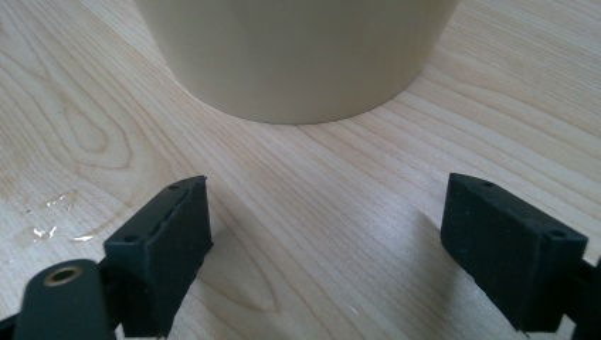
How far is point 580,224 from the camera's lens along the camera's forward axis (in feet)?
0.343

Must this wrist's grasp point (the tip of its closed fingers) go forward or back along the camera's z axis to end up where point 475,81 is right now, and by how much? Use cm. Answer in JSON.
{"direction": "forward", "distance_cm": 2.5}

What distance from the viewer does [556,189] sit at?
111mm

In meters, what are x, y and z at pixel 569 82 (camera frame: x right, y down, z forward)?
(0.120, -0.039, 0.137)

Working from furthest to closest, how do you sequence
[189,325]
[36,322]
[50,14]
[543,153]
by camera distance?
[50,14] > [543,153] > [189,325] > [36,322]

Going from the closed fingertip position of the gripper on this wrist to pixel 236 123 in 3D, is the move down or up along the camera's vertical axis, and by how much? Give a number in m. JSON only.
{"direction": "up", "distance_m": 0.025}

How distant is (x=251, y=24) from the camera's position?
0.282 ft

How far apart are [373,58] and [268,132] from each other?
48 millimetres

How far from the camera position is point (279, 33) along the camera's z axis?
8.8cm

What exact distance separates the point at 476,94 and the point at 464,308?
0.090 metres

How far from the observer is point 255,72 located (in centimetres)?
10.2

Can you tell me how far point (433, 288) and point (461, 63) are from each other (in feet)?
0.343

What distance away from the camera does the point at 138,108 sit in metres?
0.130

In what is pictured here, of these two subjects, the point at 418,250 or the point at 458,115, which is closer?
the point at 418,250

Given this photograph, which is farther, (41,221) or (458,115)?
(458,115)

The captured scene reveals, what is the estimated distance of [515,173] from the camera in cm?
11.4

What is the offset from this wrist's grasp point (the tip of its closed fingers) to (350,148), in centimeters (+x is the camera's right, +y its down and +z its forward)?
(1.1, -1.5, 0.8)

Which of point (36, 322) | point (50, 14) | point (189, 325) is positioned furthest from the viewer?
point (50, 14)

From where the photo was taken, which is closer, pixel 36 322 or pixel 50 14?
pixel 36 322

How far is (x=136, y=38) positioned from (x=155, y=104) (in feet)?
0.152

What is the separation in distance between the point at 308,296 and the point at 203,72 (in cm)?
8.4

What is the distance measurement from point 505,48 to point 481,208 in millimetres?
116

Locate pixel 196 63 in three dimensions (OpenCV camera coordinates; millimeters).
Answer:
(-36, -37, 108)

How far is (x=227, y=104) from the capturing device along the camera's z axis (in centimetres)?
12.2

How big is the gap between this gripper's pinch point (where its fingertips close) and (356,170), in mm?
14

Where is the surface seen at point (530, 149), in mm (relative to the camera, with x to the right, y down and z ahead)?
(90, -8, 119)

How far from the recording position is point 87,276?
53 millimetres
